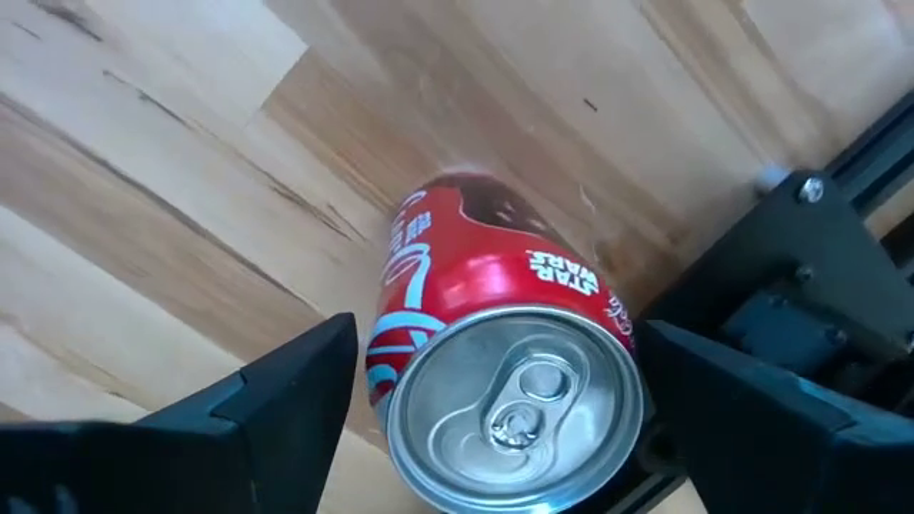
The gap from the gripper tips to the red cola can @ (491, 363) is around 1.1 cm.
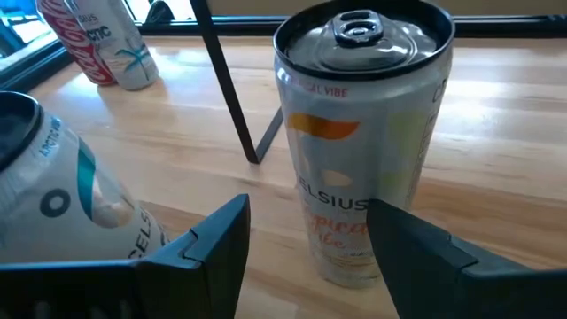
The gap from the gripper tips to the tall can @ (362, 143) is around 3.2 cm.
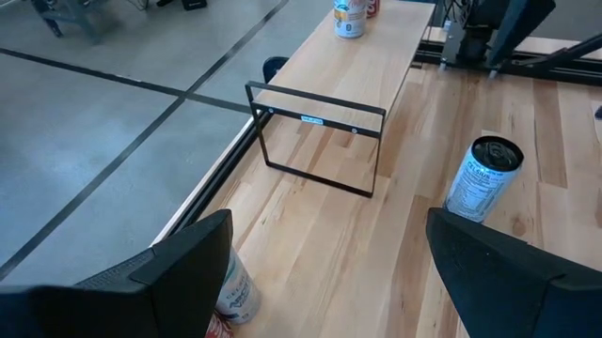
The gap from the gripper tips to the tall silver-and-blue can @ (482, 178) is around 30.4 cm.
